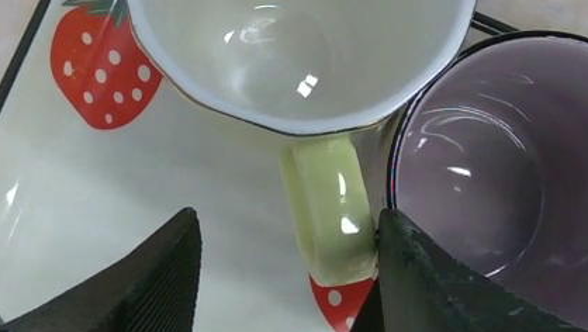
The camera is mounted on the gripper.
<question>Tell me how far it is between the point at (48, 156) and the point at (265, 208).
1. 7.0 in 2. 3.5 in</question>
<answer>2.</answer>
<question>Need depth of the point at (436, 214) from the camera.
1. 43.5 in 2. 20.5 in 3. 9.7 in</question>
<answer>3.</answer>
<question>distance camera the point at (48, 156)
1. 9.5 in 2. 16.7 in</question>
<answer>1.</answer>
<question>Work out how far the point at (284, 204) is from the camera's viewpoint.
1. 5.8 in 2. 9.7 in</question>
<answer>2.</answer>
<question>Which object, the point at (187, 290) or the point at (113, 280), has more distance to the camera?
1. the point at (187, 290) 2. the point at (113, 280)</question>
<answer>1.</answer>
